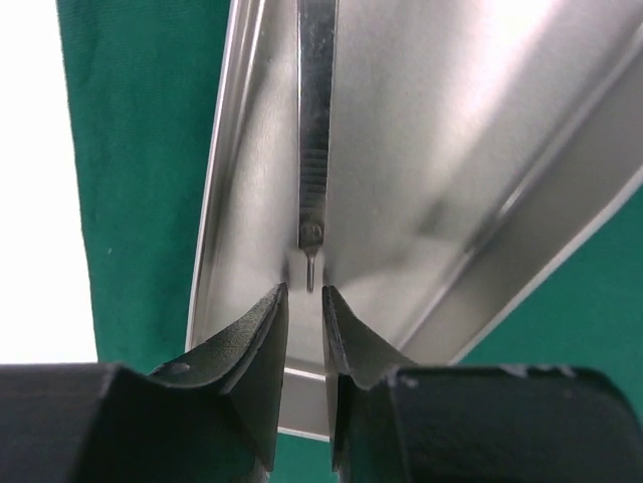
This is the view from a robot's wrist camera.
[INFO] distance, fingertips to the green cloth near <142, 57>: 0.091 meters.
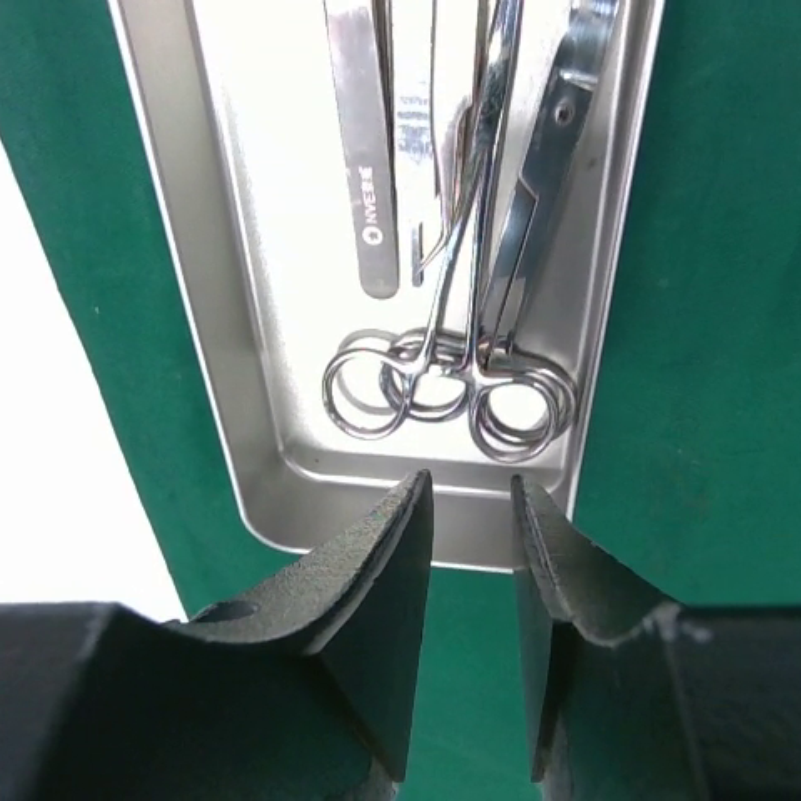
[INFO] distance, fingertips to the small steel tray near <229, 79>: 0.101 meters.
